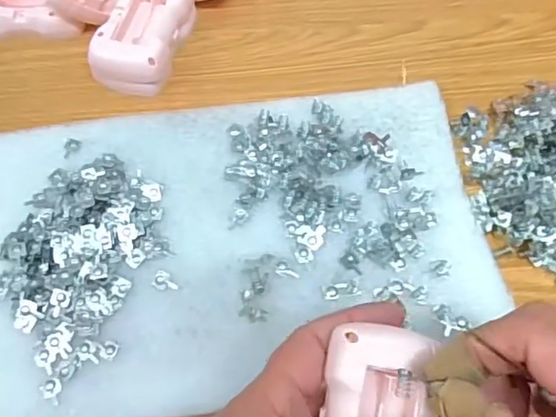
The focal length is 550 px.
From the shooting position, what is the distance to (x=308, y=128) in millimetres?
352

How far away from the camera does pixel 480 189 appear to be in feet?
1.134

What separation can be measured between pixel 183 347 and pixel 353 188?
0.136 metres

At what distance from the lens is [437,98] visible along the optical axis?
14.56 inches

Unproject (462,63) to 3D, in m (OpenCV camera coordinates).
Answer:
(0.132, -0.105, 0.399)

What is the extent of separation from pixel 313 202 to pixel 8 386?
7.67 inches

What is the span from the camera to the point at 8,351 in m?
0.286

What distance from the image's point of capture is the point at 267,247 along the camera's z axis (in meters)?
0.318

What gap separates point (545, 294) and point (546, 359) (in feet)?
0.483

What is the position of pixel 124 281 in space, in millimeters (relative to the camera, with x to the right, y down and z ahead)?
(-87, 41, 305)

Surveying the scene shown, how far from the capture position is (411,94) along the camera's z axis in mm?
374

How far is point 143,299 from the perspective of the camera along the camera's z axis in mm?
302

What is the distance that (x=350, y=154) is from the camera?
0.342 m

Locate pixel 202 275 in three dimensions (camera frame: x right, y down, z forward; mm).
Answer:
(-43, 38, 311)

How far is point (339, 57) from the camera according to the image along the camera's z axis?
1.313 feet

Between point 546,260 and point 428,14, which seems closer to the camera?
point 546,260

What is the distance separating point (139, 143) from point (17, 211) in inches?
3.34

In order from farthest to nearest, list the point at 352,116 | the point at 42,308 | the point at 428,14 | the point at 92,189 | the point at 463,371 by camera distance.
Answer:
1. the point at 428,14
2. the point at 352,116
3. the point at 92,189
4. the point at 42,308
5. the point at 463,371

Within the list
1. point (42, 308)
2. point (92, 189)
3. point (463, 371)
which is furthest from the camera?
point (92, 189)

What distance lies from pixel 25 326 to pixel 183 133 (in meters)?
0.149

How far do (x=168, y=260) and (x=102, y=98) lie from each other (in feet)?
0.448

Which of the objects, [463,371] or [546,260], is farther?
[546,260]

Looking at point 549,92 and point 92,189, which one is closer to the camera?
point 92,189
